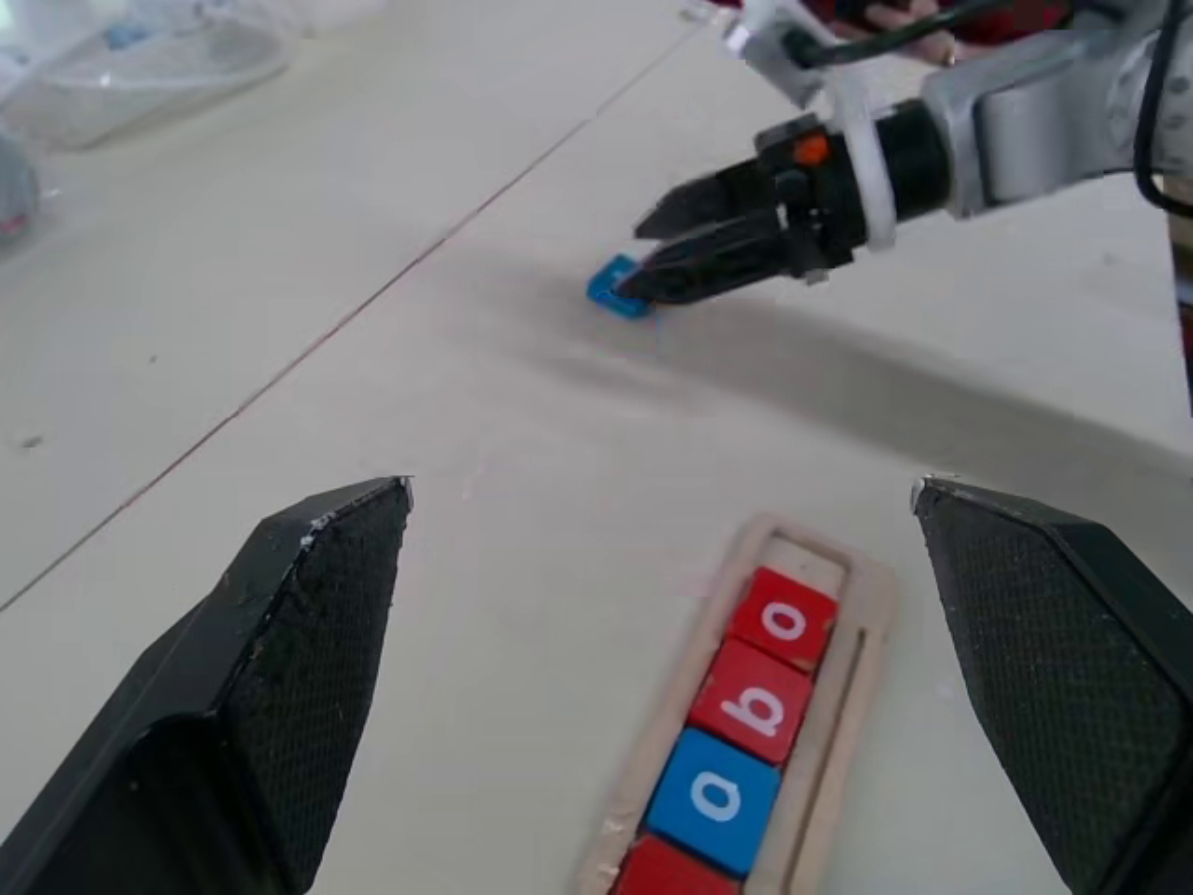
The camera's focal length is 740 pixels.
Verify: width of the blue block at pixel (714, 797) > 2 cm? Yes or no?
yes
